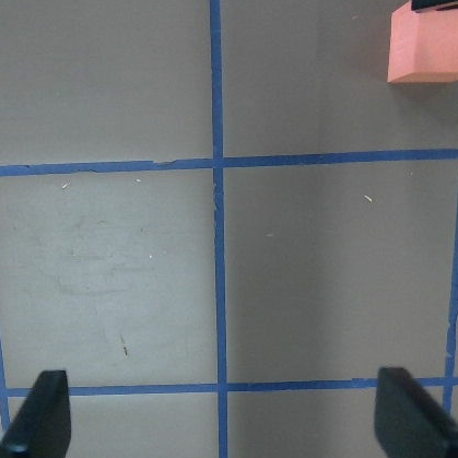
**Operator check: the orange block left or right of TCP?**
right

**Approach-axis distance from fingertips to the orange block, please.**
approximately 30.0 centimetres

**Vertically, in the gripper's view, how far is the orange block from the jaws' center line?**
15.1 centimetres up

